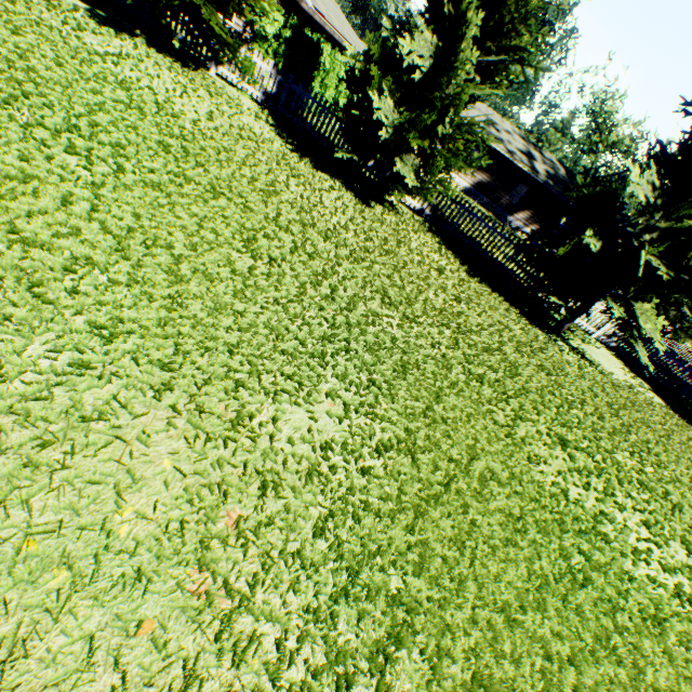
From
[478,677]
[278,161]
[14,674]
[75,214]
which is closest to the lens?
[14,674]

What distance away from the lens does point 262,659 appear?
1852 mm

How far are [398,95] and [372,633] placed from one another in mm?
9945

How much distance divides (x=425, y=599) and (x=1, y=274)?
13.0 ft

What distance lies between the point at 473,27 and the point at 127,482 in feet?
33.3

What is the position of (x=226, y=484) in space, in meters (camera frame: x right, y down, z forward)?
(-0.83, 0.97, 2.41)

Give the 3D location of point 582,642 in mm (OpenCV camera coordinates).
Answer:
(2010, 2525, 2943)

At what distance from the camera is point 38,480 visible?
191cm

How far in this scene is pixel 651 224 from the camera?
8.37 m

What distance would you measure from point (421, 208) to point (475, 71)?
4373 millimetres

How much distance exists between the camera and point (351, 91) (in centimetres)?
934

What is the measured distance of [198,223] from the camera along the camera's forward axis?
4.49m

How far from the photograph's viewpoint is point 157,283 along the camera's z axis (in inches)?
132

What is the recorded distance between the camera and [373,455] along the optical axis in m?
3.27

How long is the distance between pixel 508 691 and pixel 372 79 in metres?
10.9

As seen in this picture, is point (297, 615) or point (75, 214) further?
point (75, 214)

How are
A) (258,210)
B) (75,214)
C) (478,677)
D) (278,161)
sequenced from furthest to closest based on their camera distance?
(278,161), (258,210), (75,214), (478,677)

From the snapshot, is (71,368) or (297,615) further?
(71,368)

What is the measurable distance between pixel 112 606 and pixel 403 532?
1.98 m

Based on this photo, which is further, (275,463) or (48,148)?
(48,148)

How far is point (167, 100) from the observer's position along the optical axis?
23.7 feet

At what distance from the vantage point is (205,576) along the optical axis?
6.52ft

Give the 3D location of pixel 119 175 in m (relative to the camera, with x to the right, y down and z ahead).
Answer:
(-2.83, -2.13, 4.32)
